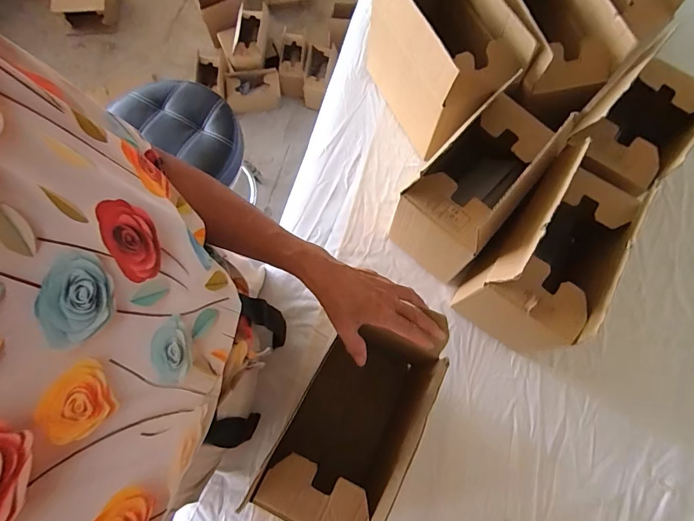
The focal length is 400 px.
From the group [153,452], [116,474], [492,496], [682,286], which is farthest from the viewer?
[682,286]

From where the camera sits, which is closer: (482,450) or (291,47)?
(482,450)

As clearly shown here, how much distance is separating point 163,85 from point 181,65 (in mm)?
774

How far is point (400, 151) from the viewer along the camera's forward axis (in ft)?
2.480

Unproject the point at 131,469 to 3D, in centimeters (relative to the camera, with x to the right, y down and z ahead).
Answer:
(-11.9, 11.5, 22.1)

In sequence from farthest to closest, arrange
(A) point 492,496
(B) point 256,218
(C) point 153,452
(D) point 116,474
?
(A) point 492,496
(B) point 256,218
(C) point 153,452
(D) point 116,474

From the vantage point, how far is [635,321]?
0.687m

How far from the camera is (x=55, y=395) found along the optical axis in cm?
18.7

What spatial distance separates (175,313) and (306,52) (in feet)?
4.691

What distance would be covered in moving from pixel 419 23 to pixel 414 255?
34.4 cm

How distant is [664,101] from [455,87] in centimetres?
32.5

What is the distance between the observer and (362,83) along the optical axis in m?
0.813

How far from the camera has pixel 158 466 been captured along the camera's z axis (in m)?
0.240

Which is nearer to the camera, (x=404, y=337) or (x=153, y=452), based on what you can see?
(x=153, y=452)

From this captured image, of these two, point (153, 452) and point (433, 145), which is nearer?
point (153, 452)

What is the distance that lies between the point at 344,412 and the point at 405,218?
12.70 inches

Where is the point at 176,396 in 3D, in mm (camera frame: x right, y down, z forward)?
(-108, 85, 254)

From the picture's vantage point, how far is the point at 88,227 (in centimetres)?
22.1

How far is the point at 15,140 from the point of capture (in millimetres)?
208

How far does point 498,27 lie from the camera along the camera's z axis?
0.600m

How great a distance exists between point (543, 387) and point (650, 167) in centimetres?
36.2

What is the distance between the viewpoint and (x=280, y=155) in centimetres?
152.0

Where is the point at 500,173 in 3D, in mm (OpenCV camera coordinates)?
(253, -143, 664)
